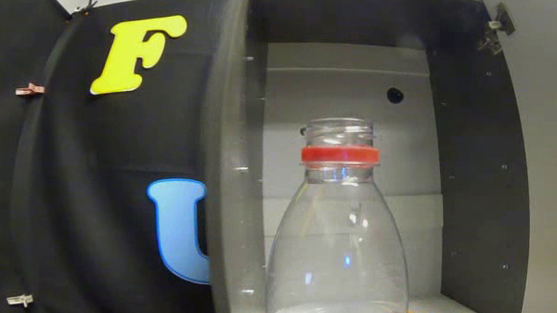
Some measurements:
Query: The open cabinet at (345, 81) — depth, in mm? Use a full sentence.
Result: Looking through the camera, the open cabinet at (345, 81) is about 591 mm away.
Query: Is the bottle at (336, 285) located more distant from the camera compared to pixel (408, 174)?
Result: no
Query: So how far away from us is pixel (498, 217) in this picture, in mm? Use a full sentence.
Result: The depth of pixel (498, 217) is 328 mm.
Query: Which of pixel (170, 45) and pixel (421, 15) is the camera farther from? Use a full sentence.
Result: In this photo, of pixel (170, 45) and pixel (421, 15), the more distant one is pixel (170, 45).
Query: Next, the distance between pixel (170, 45) and the open cabinet at (345, 81). Report lengths in mm. Use a full sentence.
Result: A string stretched from pixel (170, 45) to the open cabinet at (345, 81) would measure 563 mm.
Query: What's the length of the vector from pixel (498, 217) to the bottle at (336, 285), in mm? Use a full sentence.
Result: Measured in 3D, the distance from pixel (498, 217) to the bottle at (336, 285) is 377 mm.
Query: Straight-line distance, pixel (408, 174) to pixel (181, 252), in mm? Use a full sentence.
Result: The real-world distance between pixel (408, 174) and pixel (181, 252) is approximately 567 mm.
Query: Camera-to-pixel (357, 57) range, in mm? Use a full sentence.
Result: The camera sees pixel (357, 57) at a depth of 604 mm.
